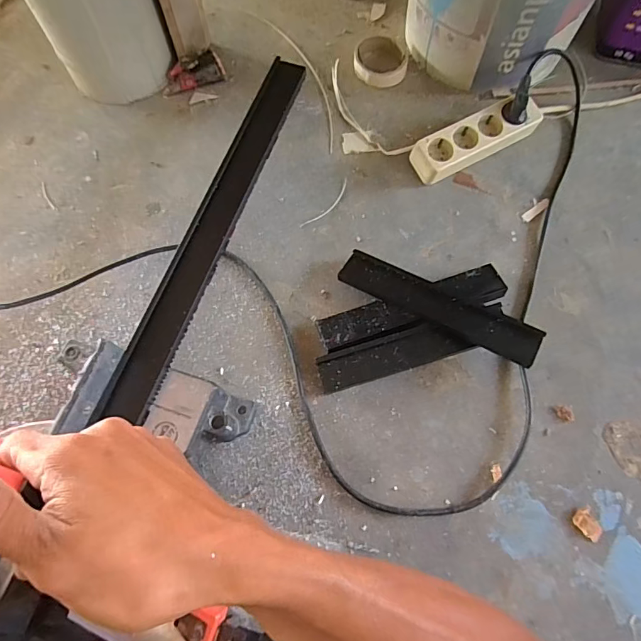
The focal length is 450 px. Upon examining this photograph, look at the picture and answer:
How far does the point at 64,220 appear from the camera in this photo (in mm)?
657

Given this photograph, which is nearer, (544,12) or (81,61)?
(544,12)

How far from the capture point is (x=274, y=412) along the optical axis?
55.9 cm

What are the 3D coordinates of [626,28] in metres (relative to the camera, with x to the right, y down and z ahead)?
(0.474, -0.453, 0.706)

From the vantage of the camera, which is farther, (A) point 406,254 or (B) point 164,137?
(B) point 164,137

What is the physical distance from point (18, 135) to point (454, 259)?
688 millimetres

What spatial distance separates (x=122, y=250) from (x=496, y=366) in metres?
0.532

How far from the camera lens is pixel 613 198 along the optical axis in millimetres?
661

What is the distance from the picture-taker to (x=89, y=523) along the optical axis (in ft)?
0.603

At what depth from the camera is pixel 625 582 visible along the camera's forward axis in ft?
1.595

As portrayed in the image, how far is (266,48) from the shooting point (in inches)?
30.49

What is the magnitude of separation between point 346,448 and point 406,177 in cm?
40.3

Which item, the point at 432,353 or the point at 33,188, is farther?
the point at 33,188

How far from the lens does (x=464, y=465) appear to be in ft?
1.749

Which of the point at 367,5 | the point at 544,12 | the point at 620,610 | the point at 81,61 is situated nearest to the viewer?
the point at 620,610

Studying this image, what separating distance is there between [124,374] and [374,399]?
290 millimetres

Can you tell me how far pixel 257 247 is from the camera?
639mm

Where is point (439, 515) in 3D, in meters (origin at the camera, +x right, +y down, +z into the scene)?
(0.134, 0.219, 0.510)

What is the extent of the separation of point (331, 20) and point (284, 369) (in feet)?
2.081

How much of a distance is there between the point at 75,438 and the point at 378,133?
643 mm

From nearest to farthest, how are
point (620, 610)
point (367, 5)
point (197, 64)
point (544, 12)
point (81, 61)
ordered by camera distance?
point (620, 610) → point (544, 12) → point (81, 61) → point (197, 64) → point (367, 5)

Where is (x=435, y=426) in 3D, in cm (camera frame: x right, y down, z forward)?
(13.9, 12.8, 55.0)

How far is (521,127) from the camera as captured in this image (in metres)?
0.664
